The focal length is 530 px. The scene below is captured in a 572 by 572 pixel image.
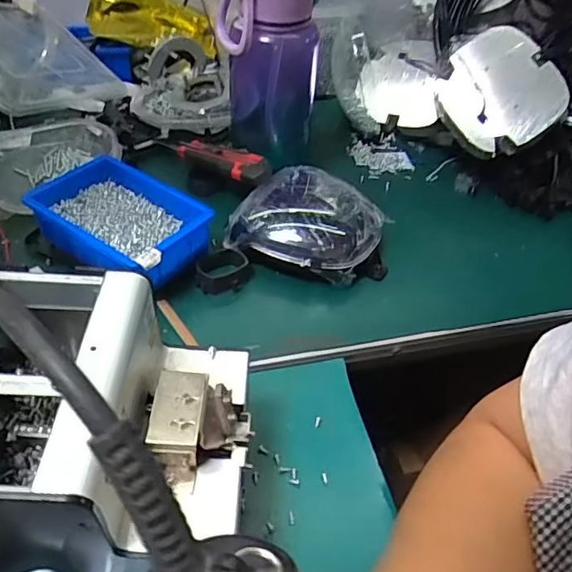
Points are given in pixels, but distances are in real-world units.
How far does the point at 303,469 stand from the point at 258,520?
0.151ft

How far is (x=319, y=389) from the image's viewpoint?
0.41m

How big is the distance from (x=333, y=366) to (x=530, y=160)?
0.37 m

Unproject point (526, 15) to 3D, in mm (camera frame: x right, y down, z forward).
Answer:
(295, -331, 657)

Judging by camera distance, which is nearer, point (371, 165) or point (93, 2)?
point (371, 165)

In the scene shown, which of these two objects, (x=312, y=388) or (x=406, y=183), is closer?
(x=312, y=388)

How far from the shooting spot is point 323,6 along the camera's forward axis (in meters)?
0.71

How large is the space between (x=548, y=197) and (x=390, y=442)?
0.48 meters

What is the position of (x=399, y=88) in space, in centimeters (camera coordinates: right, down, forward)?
(14.9, -25.9, 70.1)

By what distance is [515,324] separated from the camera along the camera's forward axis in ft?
1.62

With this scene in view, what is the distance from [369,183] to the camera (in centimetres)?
62.3

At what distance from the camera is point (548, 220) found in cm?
59.7

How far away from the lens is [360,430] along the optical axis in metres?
0.39

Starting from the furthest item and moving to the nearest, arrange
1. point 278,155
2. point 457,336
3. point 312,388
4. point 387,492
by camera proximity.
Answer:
point 278,155 > point 457,336 > point 312,388 > point 387,492

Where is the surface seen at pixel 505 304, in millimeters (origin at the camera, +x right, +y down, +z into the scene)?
(230, 20, 560)

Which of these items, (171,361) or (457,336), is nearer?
(171,361)

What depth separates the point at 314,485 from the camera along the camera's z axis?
0.36 meters

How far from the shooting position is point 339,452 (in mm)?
379

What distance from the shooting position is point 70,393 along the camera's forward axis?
11.3 cm

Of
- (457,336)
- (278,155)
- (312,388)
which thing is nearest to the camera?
(312,388)

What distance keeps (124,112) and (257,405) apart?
46.6 centimetres

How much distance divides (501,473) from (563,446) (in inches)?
1.51
